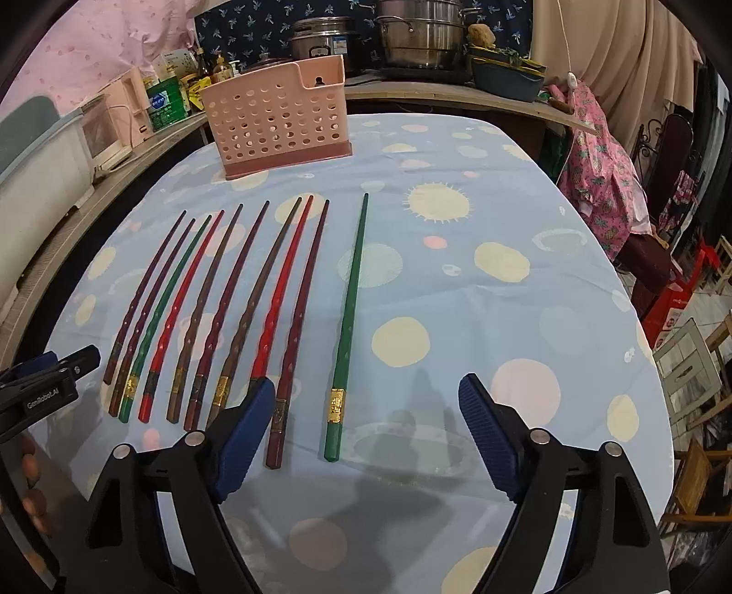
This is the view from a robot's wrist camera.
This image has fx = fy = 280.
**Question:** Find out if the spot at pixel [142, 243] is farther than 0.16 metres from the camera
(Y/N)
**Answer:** Y

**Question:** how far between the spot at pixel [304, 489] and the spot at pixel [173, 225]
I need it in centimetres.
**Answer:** 33.6 centimetres

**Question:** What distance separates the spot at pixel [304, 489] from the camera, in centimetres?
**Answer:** 12.2 centimetres

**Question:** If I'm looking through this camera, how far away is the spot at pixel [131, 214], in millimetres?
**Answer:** 337 millimetres

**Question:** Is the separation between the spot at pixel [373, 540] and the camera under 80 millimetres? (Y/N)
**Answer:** N

